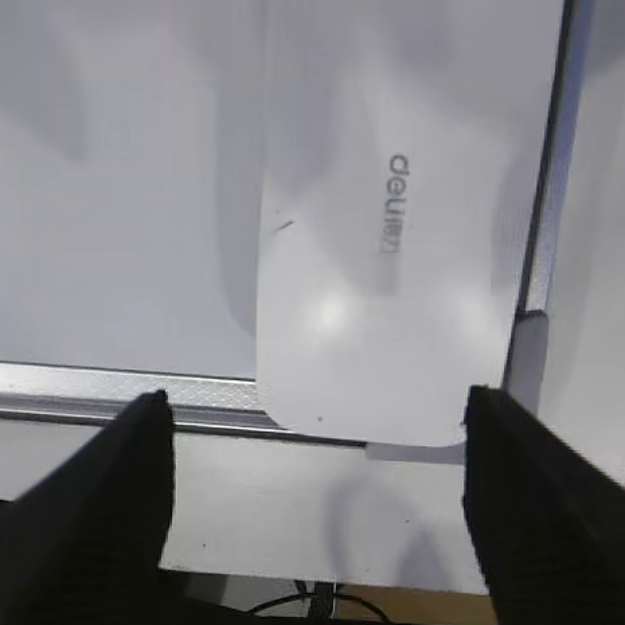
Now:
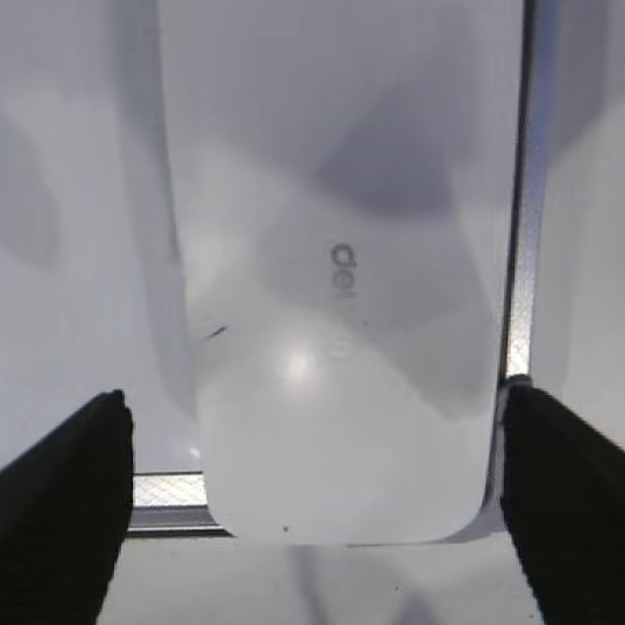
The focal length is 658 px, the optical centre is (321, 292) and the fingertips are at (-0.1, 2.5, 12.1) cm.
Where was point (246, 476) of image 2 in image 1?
[295, 367]
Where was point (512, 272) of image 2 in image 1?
[539, 206]
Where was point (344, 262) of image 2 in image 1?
[399, 171]
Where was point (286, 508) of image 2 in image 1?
[326, 403]
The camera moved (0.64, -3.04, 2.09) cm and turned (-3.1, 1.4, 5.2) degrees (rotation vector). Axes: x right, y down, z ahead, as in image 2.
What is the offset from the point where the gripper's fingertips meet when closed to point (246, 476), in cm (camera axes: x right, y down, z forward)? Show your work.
In image 1: (295, 367)
Lens distortion: small
Corrected for the turn = (295, 367) rotated by (3.1, -1.4, -5.2) degrees = (284, 334)
Shift in y = 334 - 476 = -142 px
Pixels from centre = 334 - 292 = 42 px
Depth = (focal length · move down - pixels from centre · move ahead) / shift = (658 · (-3.04) - 42 · 2.09) / (-142) = (-2000.32 - 87.78) / (-142) = -2088.1 / (-142) = 14.7 cm
Right of the camera = (x - centre x) · depth / focal length = (246 - 321) · 14.7 / 658 = -1.7 cm
Down from the camera = (y - centre y) · depth / focal length = (476 - 292) · 14.7 / 658 = 4.1 cm
From the fingertips = (right, down, depth) - fingertips = (-1.7, 4.1, 14.7) - (-0.1, 2.5, 12.1) = (-1.6, 1.6, 2.6) cm
Would the fingertips close on that exact spot? no
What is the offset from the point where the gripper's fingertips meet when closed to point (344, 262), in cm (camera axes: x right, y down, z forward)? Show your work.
In image 1: (399, 171)
Lens distortion: small
Corrected for the turn = (399, 171) rotated by (3.1, -1.4, -5.2) degrees = (371, 128)
Shift in y = 128 - 262 = -134 px
Pixels from centre = 128 - 292 = -164 px
Depth = (focal length · move down - pixels from centre · move ahead) / shift = (658 · (-3.04) - (-164) · 2.09) / (-134) = (-2000.32 - (-342.76)) / (-134) = -1657.56 / (-134) = 12.4 cm
Right of the camera = (x - centre x) · depth / focal length = (344 - 321) · 12.4 / 658 = 0.4 cm
Down from the camera = (y - centre y) · depth / focal length = (262 - 292) · 12.4 / 658 = -0.6 cm
From the fingertips = (right, down, depth) - fingertips = (0.4, -0.6, 12.4) - (-0.1, 2.5, 12.1) = (0.5, -3.1, 0.3) cm
Would the fingertips close on that exact spot? no
